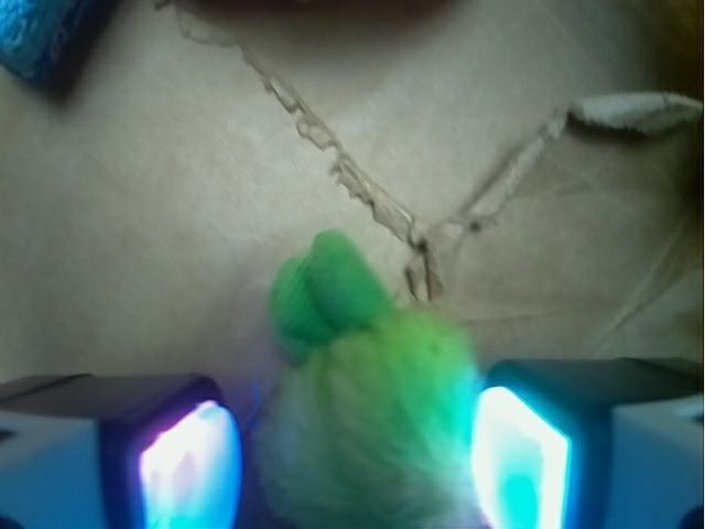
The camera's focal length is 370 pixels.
What distance is point x=381, y=47 from the camera at? Tell me briefly. Answer: 78 millimetres.
I want to know how far point x=284, y=259 is from the camera. Tell me briefly. Answer: The depth is 79 millimetres.
Judge whether point x=230, y=87 lies more than 100 millimetres away from the camera. Return a boolean. Answer: False
What's the camera depth reading for point x=263, y=379? Tell me briefly. Answer: About 81 millimetres.
how far away is point x=544, y=202 from the camera in this shot
Tell me briefly. Answer: The camera is 80 millimetres from point x=544, y=202.
